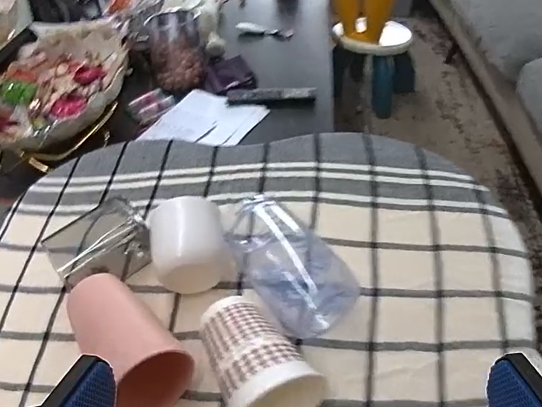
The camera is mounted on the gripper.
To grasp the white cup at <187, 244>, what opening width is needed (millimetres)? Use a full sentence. The width of the white cup at <187, 244> is 66 millimetres.
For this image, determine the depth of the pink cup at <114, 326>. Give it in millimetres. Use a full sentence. The pink cup at <114, 326> lies at roughly 301 millimetres from the camera.
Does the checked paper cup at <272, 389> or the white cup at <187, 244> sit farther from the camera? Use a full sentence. Of the checked paper cup at <272, 389> and the white cup at <187, 244>, the camera is farther from the white cup.
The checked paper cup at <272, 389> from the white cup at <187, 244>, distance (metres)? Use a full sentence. The 3D distance between the checked paper cup at <272, 389> and the white cup at <187, 244> comes to 0.152 metres.
